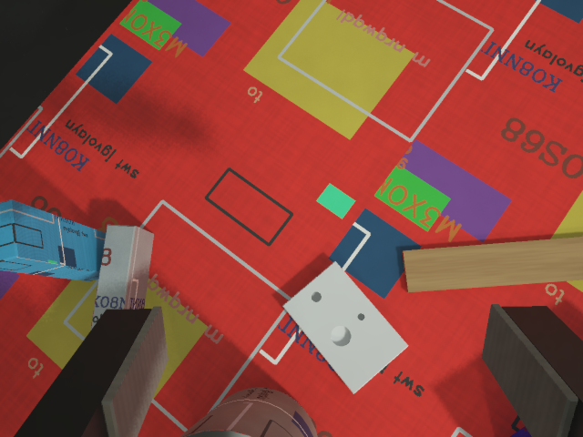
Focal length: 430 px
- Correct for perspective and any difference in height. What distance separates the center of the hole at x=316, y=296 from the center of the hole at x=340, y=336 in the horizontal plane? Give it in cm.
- 2.8cm
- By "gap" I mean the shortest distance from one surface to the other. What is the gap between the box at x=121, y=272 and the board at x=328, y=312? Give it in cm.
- 9.4cm
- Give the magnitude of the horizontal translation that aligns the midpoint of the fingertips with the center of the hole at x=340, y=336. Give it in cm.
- 1.2cm
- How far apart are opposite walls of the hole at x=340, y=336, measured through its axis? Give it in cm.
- 1.2cm
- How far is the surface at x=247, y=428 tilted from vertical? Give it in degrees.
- 0 deg
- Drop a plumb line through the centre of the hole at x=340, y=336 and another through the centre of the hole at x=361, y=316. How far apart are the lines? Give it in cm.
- 1.7cm
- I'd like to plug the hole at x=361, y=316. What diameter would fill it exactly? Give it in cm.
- 0.4cm
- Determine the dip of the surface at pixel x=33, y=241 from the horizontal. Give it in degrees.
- 90 deg
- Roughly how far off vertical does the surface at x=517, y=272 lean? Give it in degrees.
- 90 deg
